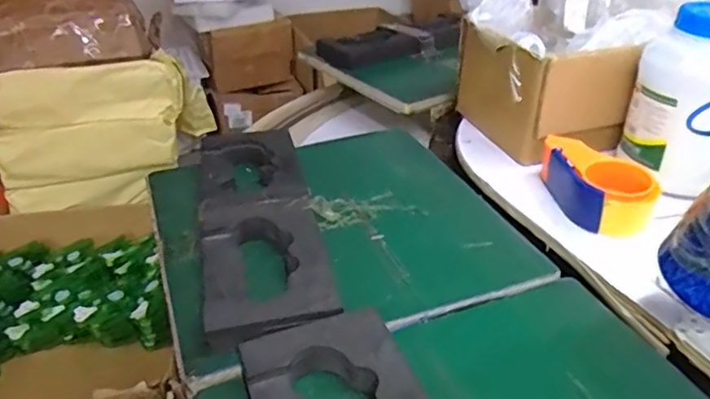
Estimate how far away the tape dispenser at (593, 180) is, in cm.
70.5
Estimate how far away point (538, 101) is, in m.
0.781
